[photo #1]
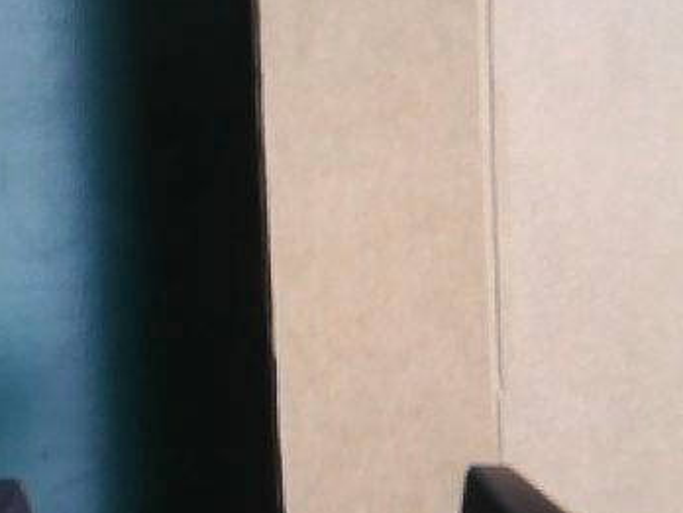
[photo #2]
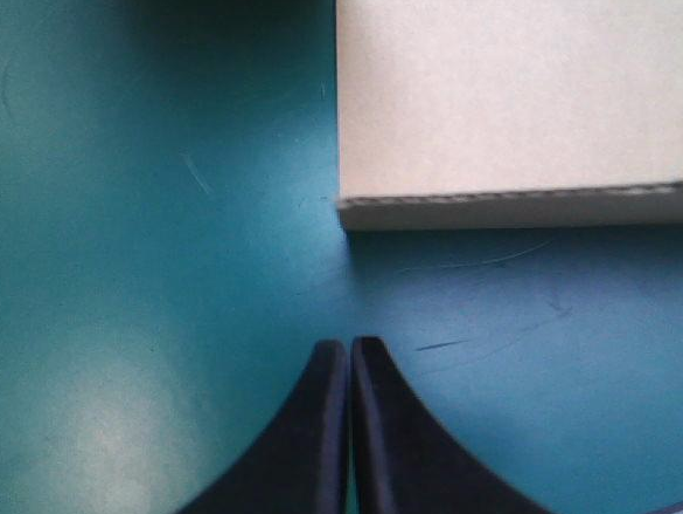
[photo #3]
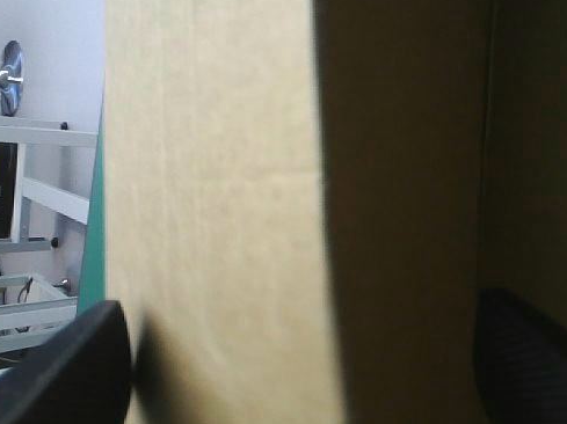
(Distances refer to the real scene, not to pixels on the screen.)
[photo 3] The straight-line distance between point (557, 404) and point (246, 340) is 48 millimeters.
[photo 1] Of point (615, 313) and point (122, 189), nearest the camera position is point (122, 189).
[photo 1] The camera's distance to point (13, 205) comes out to 182 millimeters.
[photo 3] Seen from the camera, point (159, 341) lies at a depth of 122 millimeters.
